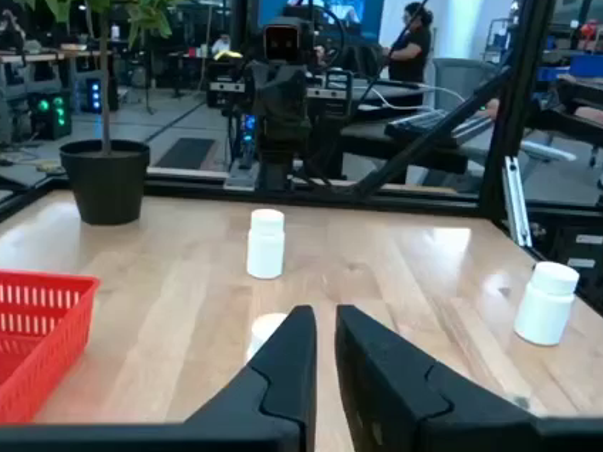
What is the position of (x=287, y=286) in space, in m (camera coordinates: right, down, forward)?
(-0.015, 0.065, 0.497)

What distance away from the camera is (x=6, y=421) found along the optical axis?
0.827 feet

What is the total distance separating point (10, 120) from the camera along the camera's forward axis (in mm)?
3446

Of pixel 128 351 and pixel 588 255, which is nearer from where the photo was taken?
pixel 128 351

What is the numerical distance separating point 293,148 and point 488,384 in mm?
482

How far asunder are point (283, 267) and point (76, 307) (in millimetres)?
257

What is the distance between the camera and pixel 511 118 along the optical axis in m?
0.728

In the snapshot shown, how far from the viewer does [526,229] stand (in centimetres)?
69.0

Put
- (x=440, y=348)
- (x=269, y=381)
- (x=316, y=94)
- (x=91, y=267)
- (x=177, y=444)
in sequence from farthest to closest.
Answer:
1. (x=316, y=94)
2. (x=91, y=267)
3. (x=440, y=348)
4. (x=269, y=381)
5. (x=177, y=444)

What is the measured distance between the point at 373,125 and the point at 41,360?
976 millimetres

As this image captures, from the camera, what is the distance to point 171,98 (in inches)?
167.69

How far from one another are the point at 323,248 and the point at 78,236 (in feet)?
1.026

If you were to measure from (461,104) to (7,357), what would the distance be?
684 mm

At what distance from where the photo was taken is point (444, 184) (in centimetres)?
97.0

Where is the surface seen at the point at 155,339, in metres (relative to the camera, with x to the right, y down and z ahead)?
(-0.126, 0.097, 0.388)

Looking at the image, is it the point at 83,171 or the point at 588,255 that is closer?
the point at 83,171

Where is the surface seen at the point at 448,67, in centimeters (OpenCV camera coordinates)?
(59.0, -63.8, 190.0)

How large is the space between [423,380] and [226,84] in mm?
558

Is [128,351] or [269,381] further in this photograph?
[128,351]

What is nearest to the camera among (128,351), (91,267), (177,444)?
(177,444)

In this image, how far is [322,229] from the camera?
2.191ft

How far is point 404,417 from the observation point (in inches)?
2.46

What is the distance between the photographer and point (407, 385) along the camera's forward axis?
67mm
